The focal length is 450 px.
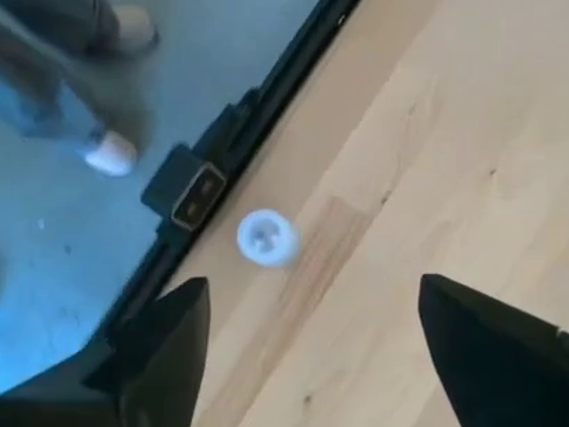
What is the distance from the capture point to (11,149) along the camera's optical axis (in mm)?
1328

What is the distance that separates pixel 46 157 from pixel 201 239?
118.6 centimetres

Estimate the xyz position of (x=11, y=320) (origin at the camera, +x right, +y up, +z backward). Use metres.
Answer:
(-0.781, -0.307, -1.257)

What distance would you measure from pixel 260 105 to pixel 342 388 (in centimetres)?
21.2

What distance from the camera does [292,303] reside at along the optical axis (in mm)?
314

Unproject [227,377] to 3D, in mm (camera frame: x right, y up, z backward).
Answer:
(-40, -115, -311)

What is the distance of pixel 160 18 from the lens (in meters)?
1.327

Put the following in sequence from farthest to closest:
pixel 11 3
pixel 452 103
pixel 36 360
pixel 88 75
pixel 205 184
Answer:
1. pixel 88 75
2. pixel 36 360
3. pixel 11 3
4. pixel 452 103
5. pixel 205 184

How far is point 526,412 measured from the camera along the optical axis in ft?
0.224

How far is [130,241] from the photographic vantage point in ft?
4.078

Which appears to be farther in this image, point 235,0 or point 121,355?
point 235,0

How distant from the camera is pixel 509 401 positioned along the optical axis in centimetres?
7.2

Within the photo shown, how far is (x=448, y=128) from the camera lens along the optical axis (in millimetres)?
320

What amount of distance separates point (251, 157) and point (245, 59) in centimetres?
102.3

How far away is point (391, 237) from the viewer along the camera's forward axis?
31.3cm

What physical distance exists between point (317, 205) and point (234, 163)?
0.069 metres

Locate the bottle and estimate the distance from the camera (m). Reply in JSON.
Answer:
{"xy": [266, 235], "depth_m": 0.267}

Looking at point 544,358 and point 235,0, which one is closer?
point 544,358
